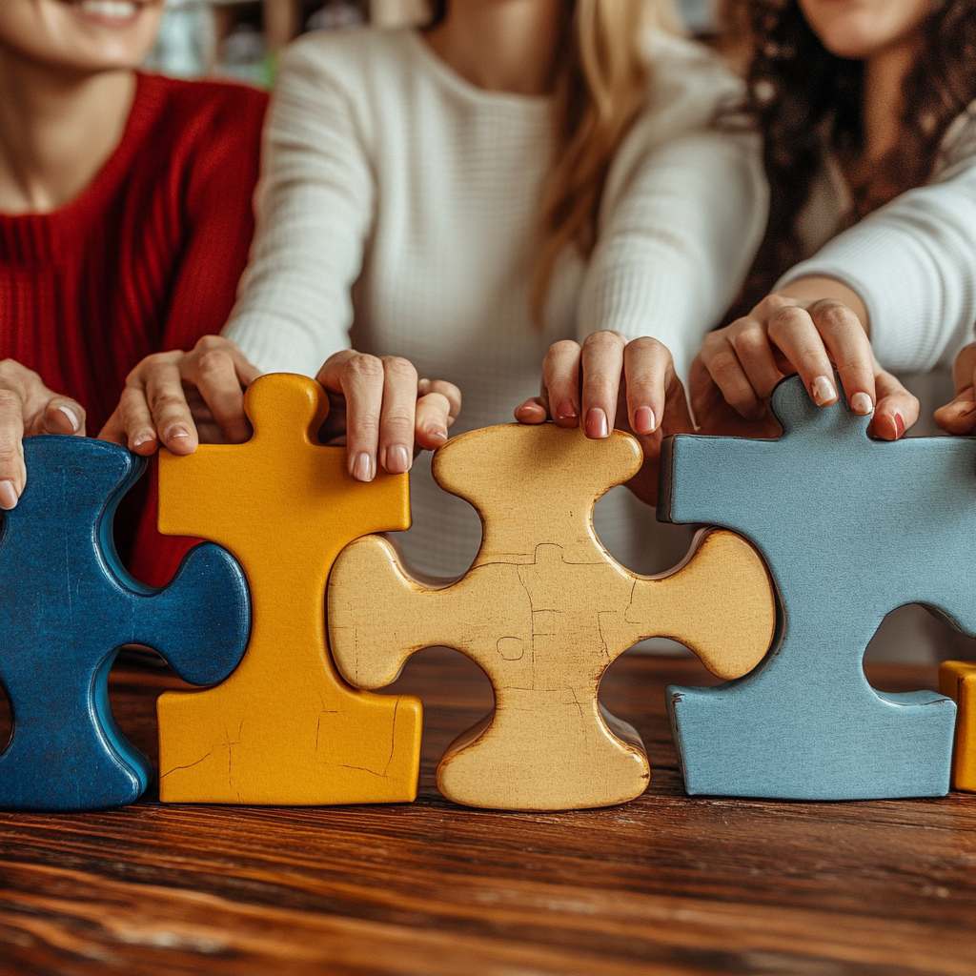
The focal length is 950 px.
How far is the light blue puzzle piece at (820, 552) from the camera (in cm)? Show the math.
Endpoints: (791, 376), (791, 799)
Actual size ≈ 28.9 cm
Size in pixels = 799 − 376 = 423 px
Distance = focal length × actual size / size in pixels = 950 × 28.9 / 423 = 64.9 cm
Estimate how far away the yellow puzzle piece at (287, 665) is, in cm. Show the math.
Endpoints: (290, 375), (290, 806)
Actual size ≈ 29.3 cm
Size in pixels = 806 − 375 = 431 px
Distance = focal length × actual size / size in pixels = 950 × 29.3 / 431 = 64.6 cm
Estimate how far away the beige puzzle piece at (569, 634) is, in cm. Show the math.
Endpoints: (712, 530), (461, 805)
Actual size ≈ 25.3 cm
Size in pixels = √((712 − 461)² + (805 − 530)²) = 372 px
Distance = focal length × actual size / size in pixels = 950 × 25.3 / 372 = 64.6 cm
